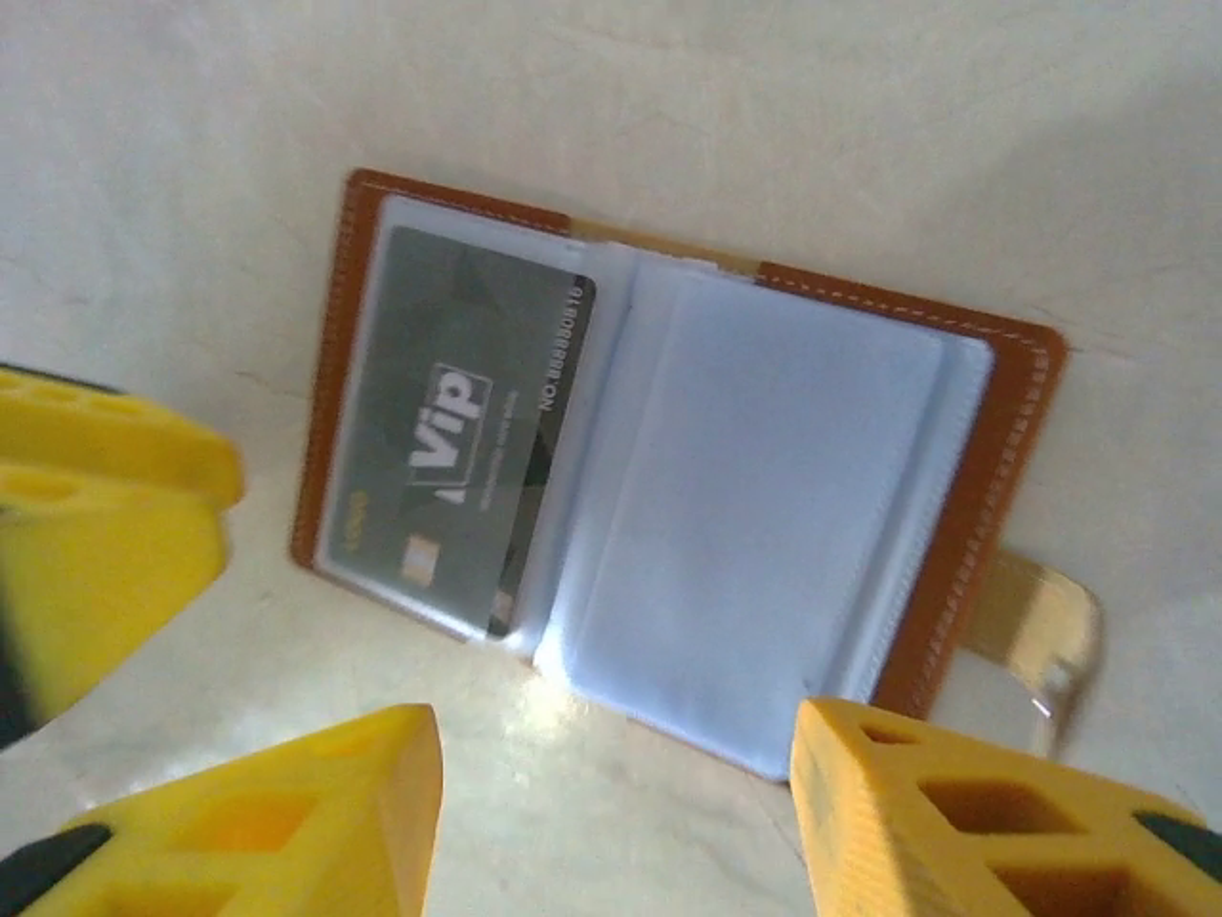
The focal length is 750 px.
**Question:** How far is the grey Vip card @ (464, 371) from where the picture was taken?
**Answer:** approximately 171 mm

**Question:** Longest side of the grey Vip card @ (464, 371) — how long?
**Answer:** approximately 85 mm

